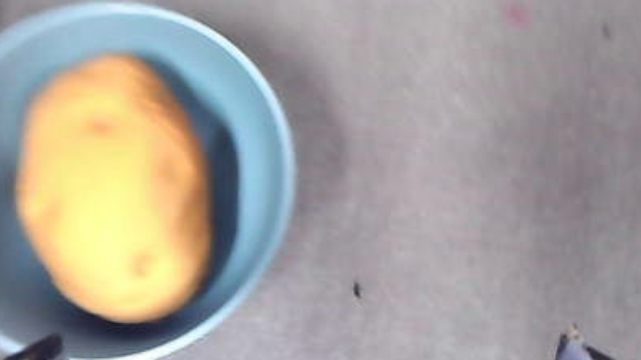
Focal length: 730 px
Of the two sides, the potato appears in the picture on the left.
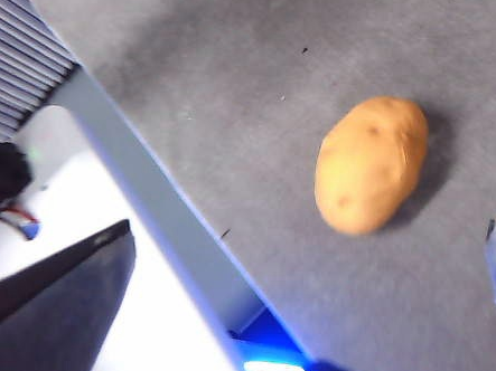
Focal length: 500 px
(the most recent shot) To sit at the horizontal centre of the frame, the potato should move left.
